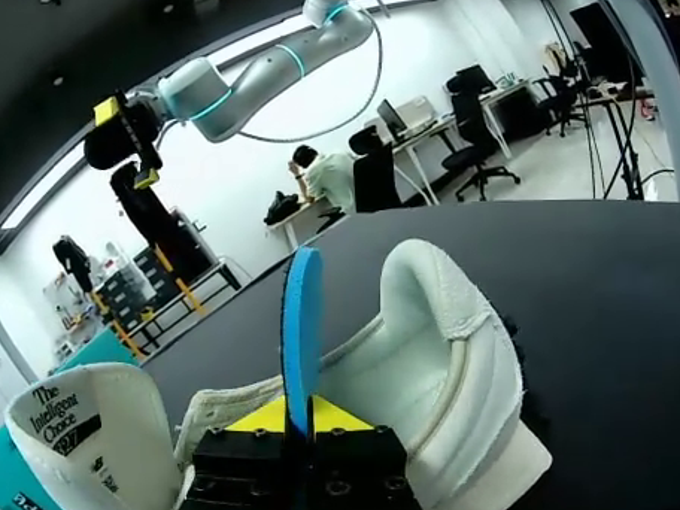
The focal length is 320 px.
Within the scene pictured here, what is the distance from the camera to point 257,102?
55.7cm

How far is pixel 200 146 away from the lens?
9.120 ft

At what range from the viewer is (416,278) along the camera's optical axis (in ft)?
0.385

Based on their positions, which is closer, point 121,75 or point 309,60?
point 309,60

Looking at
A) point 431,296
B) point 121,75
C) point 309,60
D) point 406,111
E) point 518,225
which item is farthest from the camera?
point 406,111

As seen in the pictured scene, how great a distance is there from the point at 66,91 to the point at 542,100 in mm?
5424

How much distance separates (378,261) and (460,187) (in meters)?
3.140

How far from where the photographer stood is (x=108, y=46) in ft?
6.536

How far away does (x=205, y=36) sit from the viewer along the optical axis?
93.75 inches

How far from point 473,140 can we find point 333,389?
2973 millimetres

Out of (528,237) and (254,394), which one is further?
(528,237)

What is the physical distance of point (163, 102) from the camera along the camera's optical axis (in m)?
0.438

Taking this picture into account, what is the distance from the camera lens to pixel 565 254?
23.3cm

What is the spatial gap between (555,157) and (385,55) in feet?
7.542

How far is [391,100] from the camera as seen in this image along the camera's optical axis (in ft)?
11.193

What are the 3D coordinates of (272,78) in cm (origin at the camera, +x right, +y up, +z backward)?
(-12.4, 35.6, -54.8)

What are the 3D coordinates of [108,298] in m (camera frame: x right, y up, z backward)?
(-2.026, -0.359, -2.205)

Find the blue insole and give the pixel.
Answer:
[301,331]
